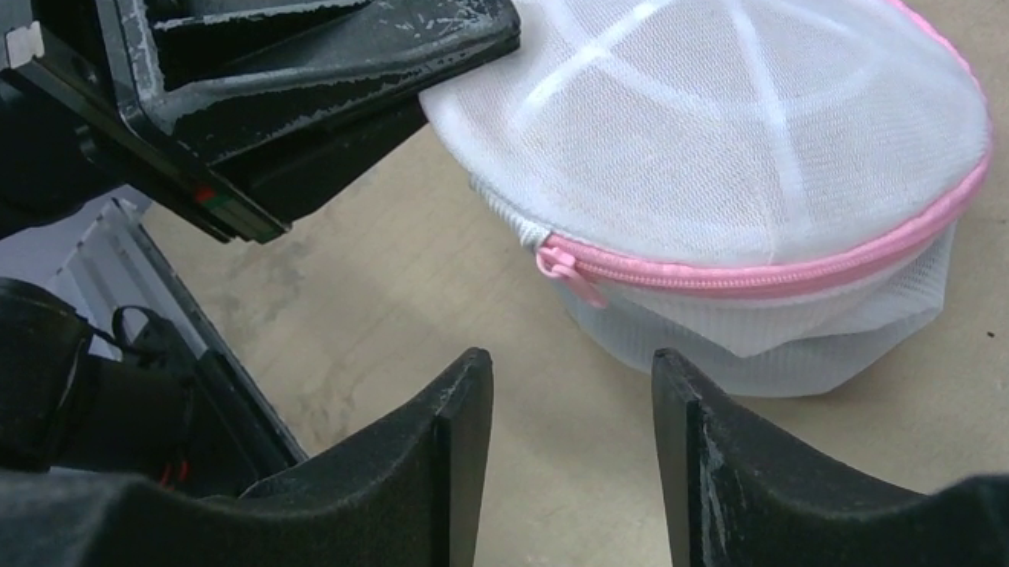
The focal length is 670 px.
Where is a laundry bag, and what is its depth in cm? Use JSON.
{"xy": [720, 144], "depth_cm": 14.7}
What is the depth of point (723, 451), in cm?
8.7
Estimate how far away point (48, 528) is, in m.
0.033
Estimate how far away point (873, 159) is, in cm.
15.0
